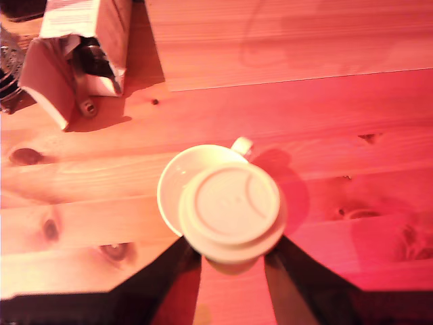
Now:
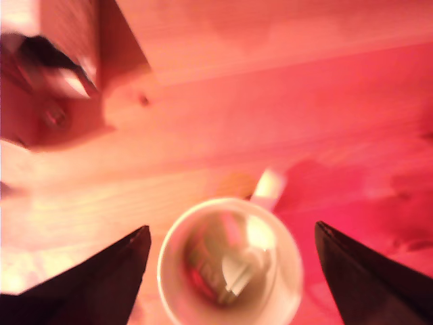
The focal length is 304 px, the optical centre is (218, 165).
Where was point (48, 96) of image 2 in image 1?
[84, 92]
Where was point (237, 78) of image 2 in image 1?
[225, 89]
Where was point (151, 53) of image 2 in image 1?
[165, 63]
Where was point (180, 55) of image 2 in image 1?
[185, 67]
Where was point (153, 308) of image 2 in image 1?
[146, 253]
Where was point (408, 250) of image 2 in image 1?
[351, 217]
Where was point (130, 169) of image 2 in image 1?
[139, 147]
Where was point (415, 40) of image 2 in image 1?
[353, 72]
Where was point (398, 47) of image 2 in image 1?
[341, 76]
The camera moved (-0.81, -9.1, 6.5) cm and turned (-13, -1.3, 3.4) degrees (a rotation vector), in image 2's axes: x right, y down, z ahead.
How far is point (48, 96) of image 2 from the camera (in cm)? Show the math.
In image 1: (84, 92)
Lens distortion: small
Corrected for the turn = (84, 92) rotated by (13, 1.3, -3.4) degrees = (75, 24)
Disparity in y = 24 - 96 = -72 px
Pixels from centre = 24 - 165 = -141 px
Depth = (focal length × move down - pixels from centre × move ahead) / disparity = (304 × (-9.1) - (-141) × 6.5) / (-72) = (-2766.4 - (-916.5)) / (-72) = -1849.9 / (-72) = 25.7 cm
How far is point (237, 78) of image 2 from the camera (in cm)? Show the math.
In image 1: (225, 89)
Lens distortion: small
Corrected for the turn = (225, 89) rotated by (13, 1.3, -3.4) degrees = (226, 9)
Disparity in y = 9 - 78 = -69 px
Pixels from centre = 9 - 165 = -156 px
Depth = (focal length × move down - pixels from centre × move ahead) / disparity = (304 × (-9.1) - (-156) × 6.5) / (-69) = (-2766.4 - (-1014)) / (-69) = -1752.4 / (-69) = 25.4 cm
